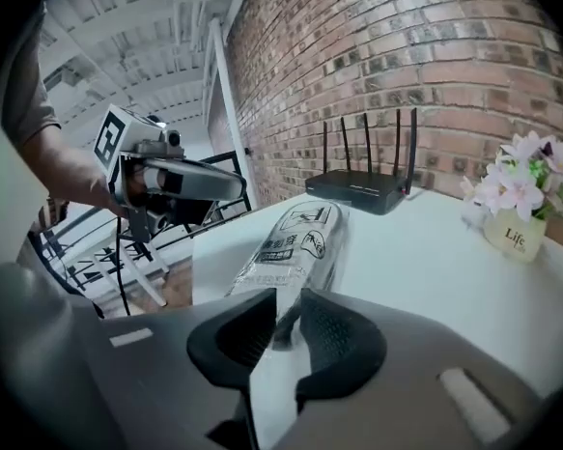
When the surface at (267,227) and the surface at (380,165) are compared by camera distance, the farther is the surface at (380,165).
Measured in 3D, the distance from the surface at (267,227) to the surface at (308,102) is 66.2 centimeters.
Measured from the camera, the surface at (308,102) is 56.2 centimeters away.
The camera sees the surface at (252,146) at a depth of 139.6 centimeters.
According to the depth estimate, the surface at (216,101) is 203.1 centimeters from the camera.
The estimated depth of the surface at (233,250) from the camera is 27.1 centimeters.
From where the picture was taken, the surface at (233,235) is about 32.0 centimeters away.
